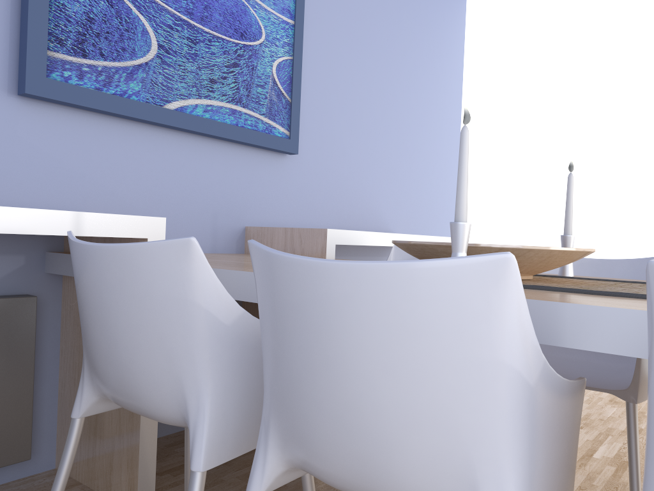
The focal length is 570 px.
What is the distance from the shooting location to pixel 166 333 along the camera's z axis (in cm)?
105

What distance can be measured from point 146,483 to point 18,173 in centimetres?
101

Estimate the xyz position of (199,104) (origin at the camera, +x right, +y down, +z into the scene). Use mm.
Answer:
(-496, -548, 2205)

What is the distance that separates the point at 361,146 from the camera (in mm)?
3216

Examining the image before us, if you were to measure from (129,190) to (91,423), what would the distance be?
0.81 metres

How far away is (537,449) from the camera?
74 cm

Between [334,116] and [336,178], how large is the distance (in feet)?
1.07

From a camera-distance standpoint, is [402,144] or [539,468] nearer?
[539,468]

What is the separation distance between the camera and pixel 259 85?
8.07 ft

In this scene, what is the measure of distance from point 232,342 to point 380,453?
42 cm

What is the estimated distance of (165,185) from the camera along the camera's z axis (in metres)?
2.18

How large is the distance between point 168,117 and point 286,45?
77 centimetres

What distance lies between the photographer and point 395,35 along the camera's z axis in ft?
11.4

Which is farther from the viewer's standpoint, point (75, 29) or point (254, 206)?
point (254, 206)

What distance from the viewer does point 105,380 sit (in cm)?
118

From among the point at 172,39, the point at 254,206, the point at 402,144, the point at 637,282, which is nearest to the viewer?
the point at 637,282

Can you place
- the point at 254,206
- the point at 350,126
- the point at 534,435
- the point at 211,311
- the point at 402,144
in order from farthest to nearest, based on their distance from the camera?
the point at 402,144, the point at 350,126, the point at 254,206, the point at 211,311, the point at 534,435

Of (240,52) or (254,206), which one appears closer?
(240,52)

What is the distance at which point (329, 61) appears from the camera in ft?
9.69

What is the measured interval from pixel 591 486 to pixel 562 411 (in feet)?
4.46

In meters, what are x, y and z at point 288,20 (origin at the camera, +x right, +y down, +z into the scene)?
(-0.17, -1.03, 2.59)

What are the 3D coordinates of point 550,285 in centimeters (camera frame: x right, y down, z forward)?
(48, 9, 121)

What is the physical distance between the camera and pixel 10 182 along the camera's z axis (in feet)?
5.68
